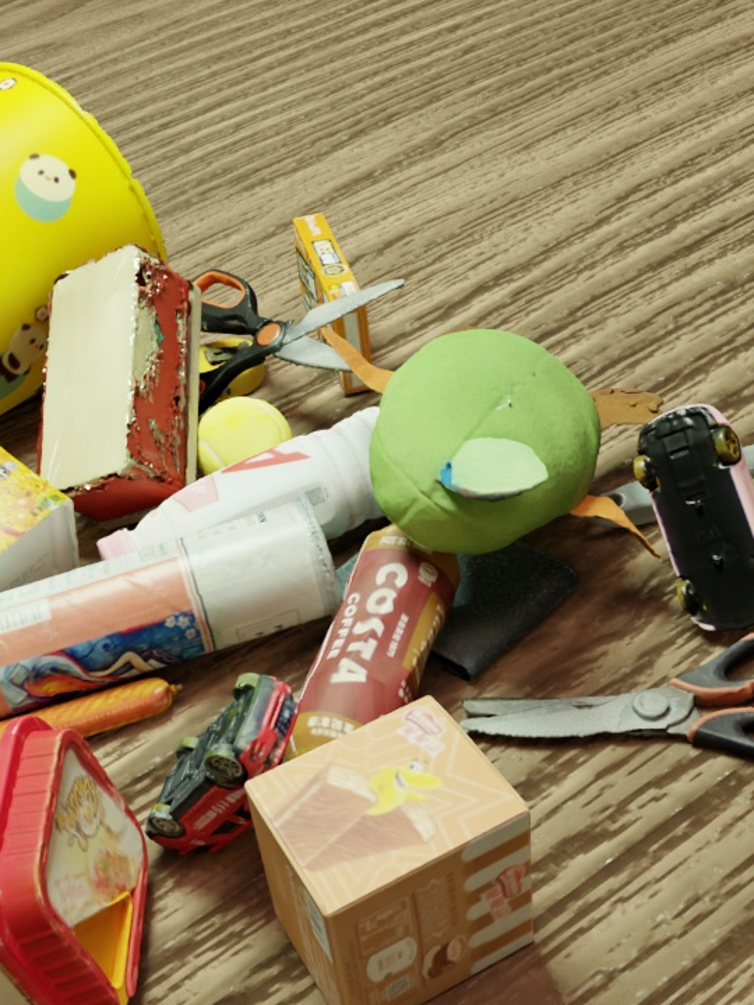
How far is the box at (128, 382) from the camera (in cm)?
82.6
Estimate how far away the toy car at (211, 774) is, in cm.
59.5
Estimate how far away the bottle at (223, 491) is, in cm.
78.0
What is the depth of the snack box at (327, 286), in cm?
96.0
